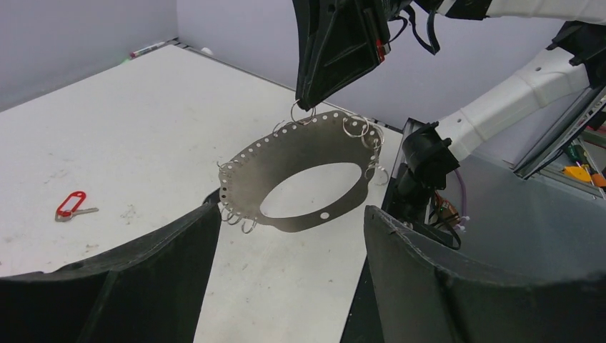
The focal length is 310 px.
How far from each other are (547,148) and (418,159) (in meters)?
0.414

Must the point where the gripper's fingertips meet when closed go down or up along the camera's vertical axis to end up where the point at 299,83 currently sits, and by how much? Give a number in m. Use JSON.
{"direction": "up", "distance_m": 0.098}

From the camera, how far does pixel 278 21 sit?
807 mm

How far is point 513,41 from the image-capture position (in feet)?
2.078

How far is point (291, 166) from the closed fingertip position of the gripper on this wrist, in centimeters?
14.6

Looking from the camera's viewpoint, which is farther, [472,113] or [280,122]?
[280,122]

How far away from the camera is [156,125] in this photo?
2.044 ft

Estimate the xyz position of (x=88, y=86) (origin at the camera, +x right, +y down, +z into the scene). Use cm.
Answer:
(-46.8, -19.4, 67.2)

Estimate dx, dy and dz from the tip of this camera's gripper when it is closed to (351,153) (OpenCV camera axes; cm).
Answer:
(5.2, -3.7, 13.9)

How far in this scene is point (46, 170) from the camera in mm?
490

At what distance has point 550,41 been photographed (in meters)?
0.610

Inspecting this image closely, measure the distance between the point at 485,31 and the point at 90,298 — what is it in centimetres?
79.4

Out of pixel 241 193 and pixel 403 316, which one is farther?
pixel 241 193

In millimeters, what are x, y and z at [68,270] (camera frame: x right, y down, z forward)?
(-54, 22, 71)

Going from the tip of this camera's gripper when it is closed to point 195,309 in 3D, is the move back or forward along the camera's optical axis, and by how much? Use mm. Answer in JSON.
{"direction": "back", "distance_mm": 30}

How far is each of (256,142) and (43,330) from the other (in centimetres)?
23.7

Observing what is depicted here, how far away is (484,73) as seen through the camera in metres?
0.690

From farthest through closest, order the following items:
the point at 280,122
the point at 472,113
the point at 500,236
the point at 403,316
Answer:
the point at 280,122 > the point at 500,236 > the point at 472,113 > the point at 403,316

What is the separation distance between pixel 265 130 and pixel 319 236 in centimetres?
28.7

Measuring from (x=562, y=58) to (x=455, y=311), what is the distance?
511mm

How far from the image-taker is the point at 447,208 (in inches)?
24.00

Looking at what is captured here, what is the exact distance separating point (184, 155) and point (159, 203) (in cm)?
12.1

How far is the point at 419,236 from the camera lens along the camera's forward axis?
0.103 metres

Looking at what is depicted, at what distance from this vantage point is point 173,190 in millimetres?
513

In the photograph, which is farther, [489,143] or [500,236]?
[489,143]

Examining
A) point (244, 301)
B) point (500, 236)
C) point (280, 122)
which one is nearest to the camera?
point (244, 301)

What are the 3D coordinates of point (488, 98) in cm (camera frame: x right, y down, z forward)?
(28.6, -11.6, 46.8)
